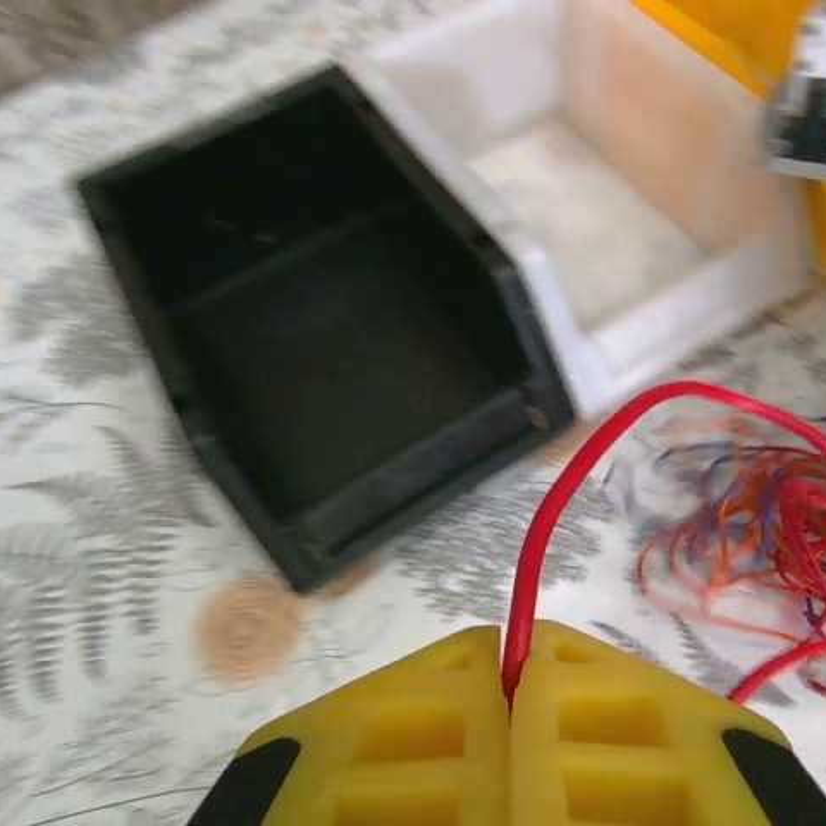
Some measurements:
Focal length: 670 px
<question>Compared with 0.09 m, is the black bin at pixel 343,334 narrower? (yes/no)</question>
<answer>no</answer>
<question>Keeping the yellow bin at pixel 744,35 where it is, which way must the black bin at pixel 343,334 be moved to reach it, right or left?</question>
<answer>right</answer>
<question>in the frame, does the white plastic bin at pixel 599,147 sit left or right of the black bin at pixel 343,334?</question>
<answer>right</answer>
